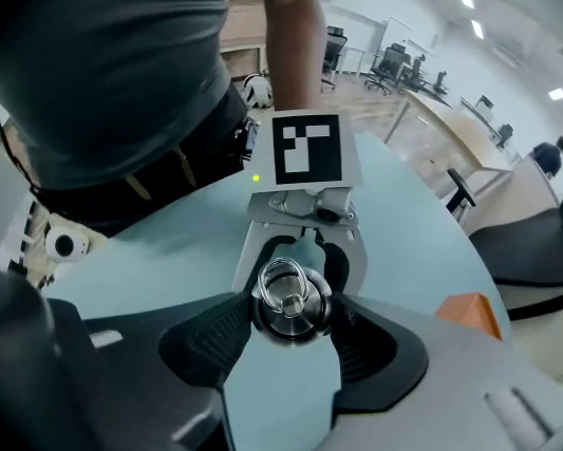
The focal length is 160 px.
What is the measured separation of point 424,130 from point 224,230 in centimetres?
350.4

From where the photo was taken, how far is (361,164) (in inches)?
12.79

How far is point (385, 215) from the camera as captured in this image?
277mm

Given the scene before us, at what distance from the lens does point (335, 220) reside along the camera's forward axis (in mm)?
126

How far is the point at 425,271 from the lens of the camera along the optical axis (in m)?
0.231

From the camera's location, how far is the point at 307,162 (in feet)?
0.341

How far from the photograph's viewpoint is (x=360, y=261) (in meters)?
0.139

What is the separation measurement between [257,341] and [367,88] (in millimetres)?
4155

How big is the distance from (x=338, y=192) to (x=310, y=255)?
146 millimetres

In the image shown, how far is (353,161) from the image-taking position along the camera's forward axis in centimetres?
10.2

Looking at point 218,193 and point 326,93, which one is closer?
point 218,193

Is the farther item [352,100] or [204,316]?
[352,100]

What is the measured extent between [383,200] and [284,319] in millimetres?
313

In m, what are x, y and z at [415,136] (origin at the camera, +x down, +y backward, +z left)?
(-1.371, -1.763, -2.075)

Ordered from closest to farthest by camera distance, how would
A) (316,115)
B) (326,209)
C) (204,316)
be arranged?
(204,316) → (316,115) → (326,209)

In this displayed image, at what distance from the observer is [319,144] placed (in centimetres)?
9.9

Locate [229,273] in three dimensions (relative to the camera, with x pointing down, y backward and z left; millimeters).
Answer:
(71, -228, 77)

